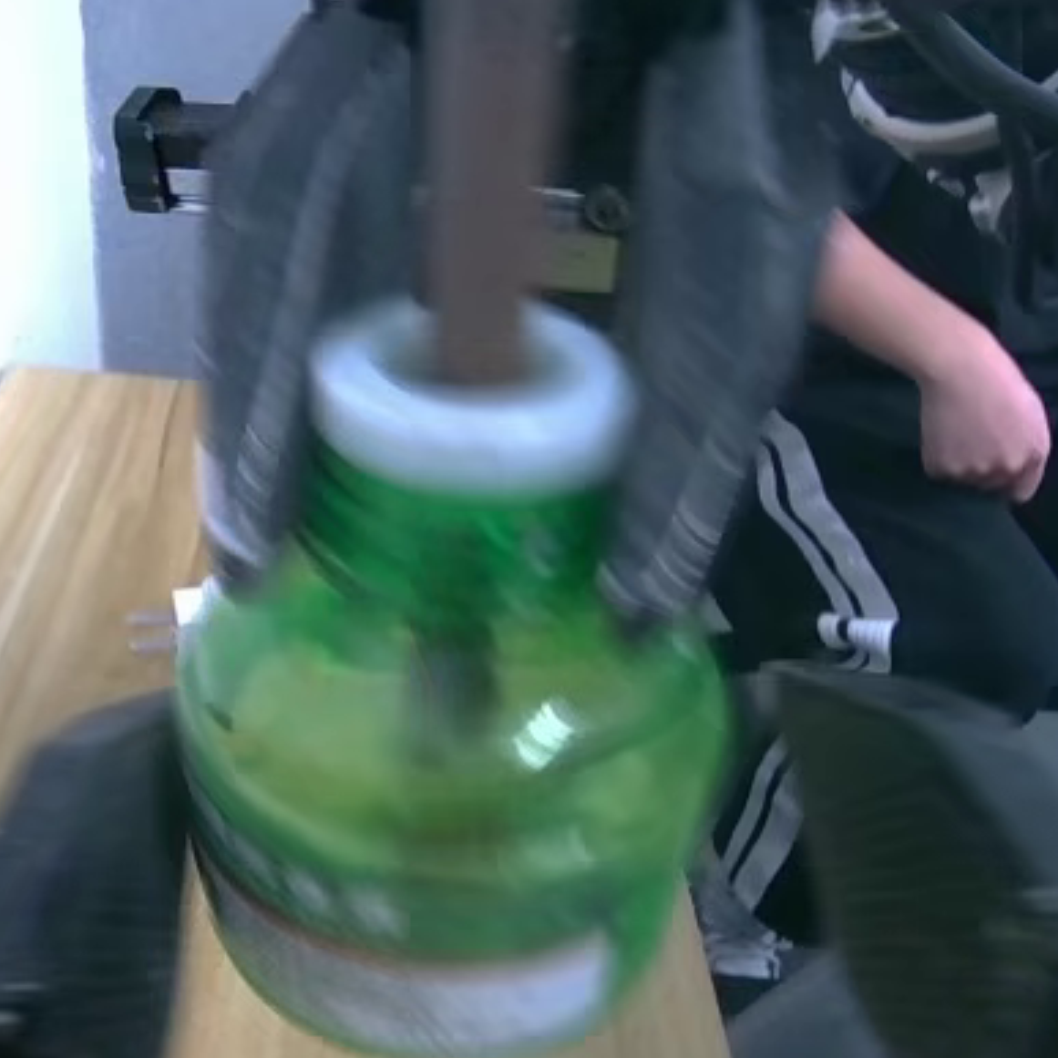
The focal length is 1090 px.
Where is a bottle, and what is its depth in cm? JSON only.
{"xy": [449, 780], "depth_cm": 7.8}
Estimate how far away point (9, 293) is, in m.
0.551
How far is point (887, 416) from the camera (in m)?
0.856
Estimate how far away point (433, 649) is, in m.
0.079
